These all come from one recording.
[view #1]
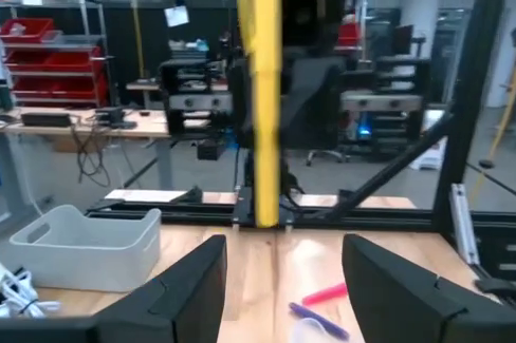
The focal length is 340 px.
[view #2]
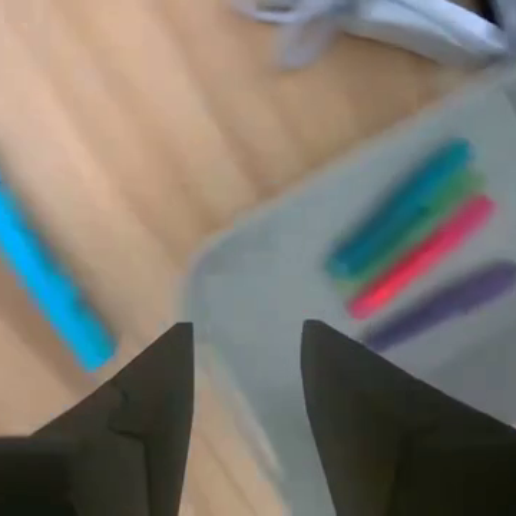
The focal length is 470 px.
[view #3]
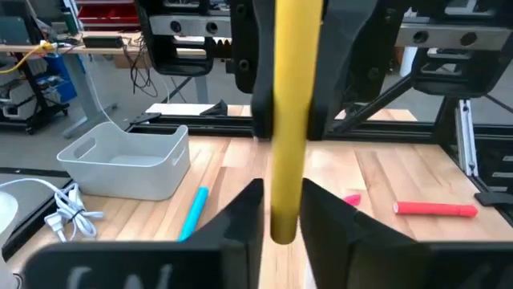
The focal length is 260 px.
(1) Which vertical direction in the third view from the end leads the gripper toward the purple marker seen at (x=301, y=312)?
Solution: Down
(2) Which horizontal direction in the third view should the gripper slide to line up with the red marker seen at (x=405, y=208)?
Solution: Right
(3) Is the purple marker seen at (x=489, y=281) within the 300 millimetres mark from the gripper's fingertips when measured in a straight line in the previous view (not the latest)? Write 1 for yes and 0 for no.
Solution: 1
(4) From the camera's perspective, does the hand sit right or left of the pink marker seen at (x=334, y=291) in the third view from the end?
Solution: Left
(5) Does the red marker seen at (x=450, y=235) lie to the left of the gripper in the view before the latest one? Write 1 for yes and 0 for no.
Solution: 0
